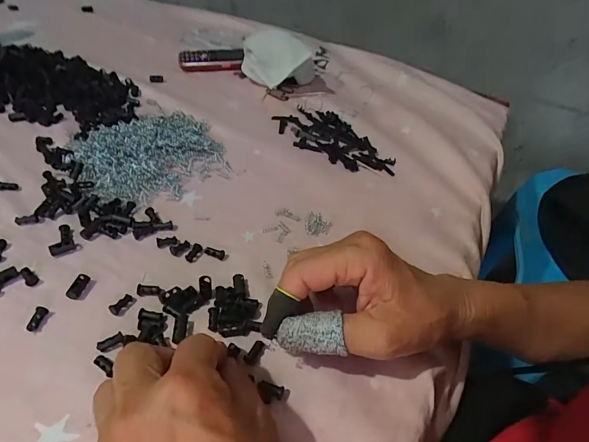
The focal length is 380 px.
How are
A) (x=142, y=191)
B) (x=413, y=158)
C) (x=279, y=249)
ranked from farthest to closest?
(x=413, y=158), (x=142, y=191), (x=279, y=249)

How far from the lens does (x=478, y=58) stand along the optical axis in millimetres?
1013

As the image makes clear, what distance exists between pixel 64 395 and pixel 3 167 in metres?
0.270

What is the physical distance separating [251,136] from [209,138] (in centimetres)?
5.0

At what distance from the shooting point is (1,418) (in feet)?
0.720

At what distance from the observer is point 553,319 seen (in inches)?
10.55

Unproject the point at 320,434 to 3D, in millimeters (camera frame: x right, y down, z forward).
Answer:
(15, 127, 223)

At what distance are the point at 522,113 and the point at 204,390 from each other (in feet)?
2.710

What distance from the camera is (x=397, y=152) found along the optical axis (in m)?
0.448

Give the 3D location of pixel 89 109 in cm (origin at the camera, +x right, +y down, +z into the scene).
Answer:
(-25.1, -13.7, 46.1)

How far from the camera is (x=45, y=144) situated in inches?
16.16

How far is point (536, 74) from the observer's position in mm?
724

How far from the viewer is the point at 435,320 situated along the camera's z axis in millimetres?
231

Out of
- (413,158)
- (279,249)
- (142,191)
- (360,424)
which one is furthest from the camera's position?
(413,158)

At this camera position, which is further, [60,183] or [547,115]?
[547,115]

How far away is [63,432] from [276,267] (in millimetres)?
175

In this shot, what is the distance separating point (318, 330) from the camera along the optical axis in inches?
8.77

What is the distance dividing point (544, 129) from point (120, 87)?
773 mm

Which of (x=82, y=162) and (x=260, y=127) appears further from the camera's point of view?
(x=260, y=127)

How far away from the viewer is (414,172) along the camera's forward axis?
0.430 metres

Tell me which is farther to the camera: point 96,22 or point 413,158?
point 96,22

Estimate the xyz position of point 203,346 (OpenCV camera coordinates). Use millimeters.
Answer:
(-47, 66, 196)

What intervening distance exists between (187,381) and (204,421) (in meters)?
0.018
